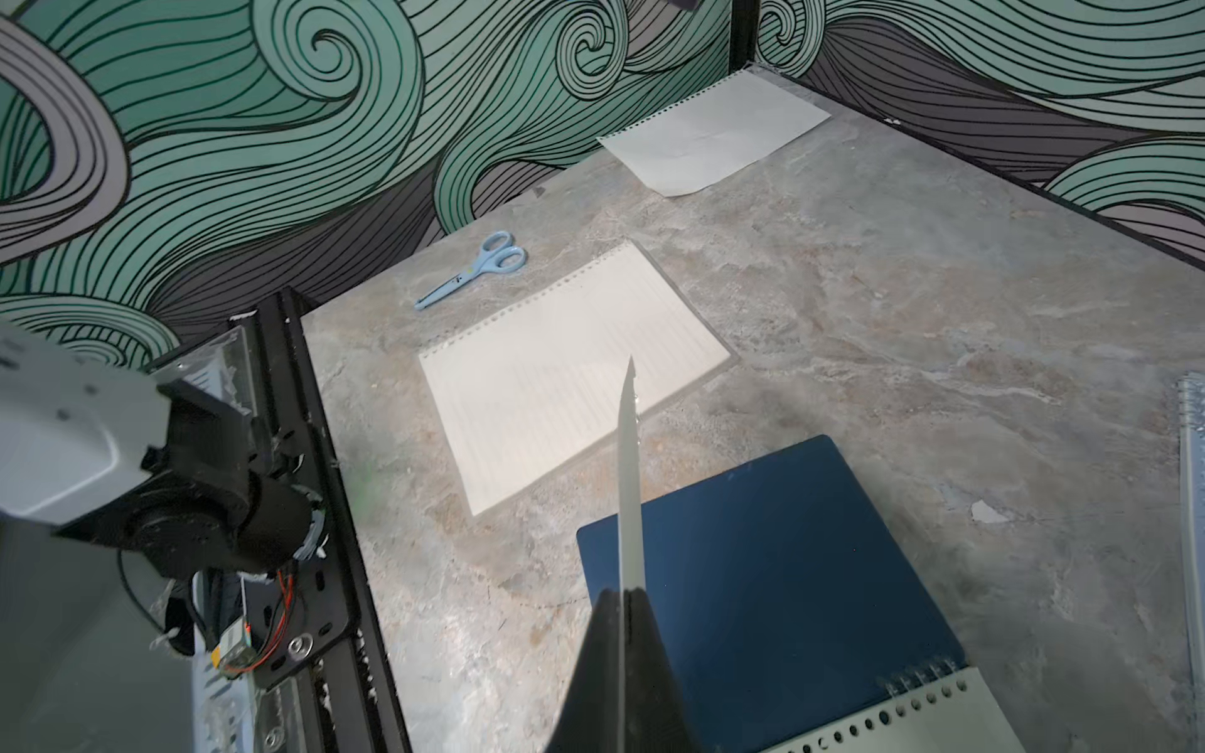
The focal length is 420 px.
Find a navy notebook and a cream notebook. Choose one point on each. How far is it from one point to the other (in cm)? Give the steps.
Navy notebook: pixel (797, 613), depth: about 28.1 cm
Cream notebook: pixel (524, 378), depth: about 40.4 cm
Gap in the image plane: about 25.0 cm
Depth gap = 40.4 - 28.1 = 12.3 cm
Straight-line distance = sqrt(gap in the image plane^2 + depth gap^2) = sqrt(25.0^2 + 12.3^2) = 27.9 cm
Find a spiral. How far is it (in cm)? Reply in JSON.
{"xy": [592, 42], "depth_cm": 54.8}
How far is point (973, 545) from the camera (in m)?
0.290
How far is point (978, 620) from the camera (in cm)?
26.8
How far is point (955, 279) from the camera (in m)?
0.408
